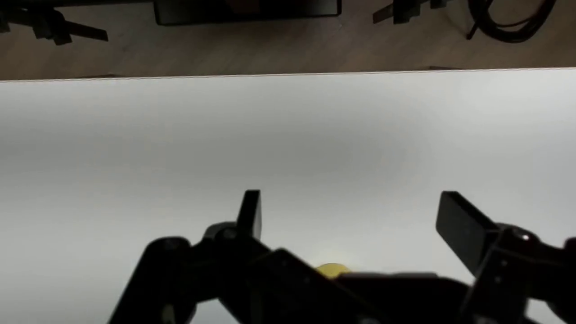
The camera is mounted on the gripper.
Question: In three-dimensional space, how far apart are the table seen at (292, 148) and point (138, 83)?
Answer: 23.3 centimetres

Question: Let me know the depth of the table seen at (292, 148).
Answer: 49.3 centimetres

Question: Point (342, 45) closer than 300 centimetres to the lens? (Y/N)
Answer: Y

